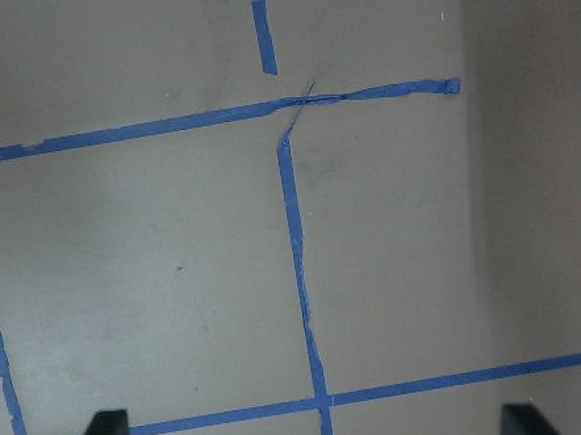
Input: Camera distance of the surface at 57,108?
Output: 43.4 cm
Input: How far is the surface at 90,326 to the surface at 484,237?
Output: 31.1 cm
Input: Say the depth of the surface at 463,317.
Output: 48.6 cm
Input: Say the depth of the surface at 484,237.
Output: 47.4 cm
Input: the depth at the surface at 90,326?
Output: 46.9 cm
Input: depth of the surface at 569,406
Output: 50.8 cm
Input: Report the depth value at the surface at 455,84.
Output: 44.6 cm
Input: How far back from the lens is the surface at 316,218?
Output: 46.3 cm
